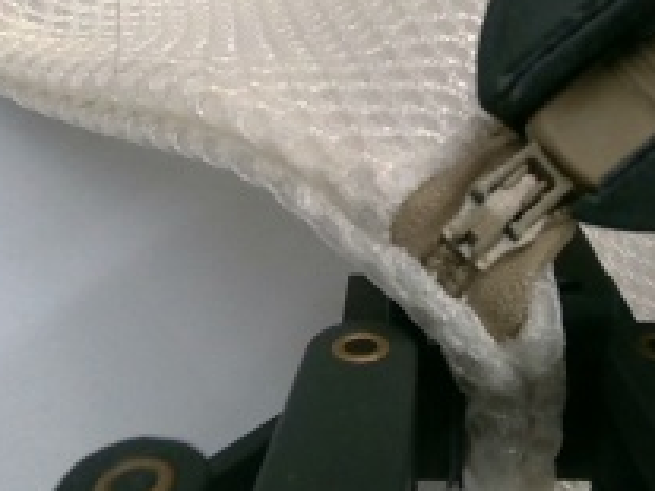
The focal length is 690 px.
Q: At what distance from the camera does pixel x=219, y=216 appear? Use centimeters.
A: 12.1
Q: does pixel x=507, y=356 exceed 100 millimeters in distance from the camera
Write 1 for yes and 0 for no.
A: 0
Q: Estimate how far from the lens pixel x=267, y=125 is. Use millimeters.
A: 75
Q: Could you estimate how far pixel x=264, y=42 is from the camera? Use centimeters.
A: 8.8
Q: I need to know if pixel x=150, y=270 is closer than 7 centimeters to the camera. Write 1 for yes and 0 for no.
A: 0
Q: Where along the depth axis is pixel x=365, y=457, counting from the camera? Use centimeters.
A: 5.5
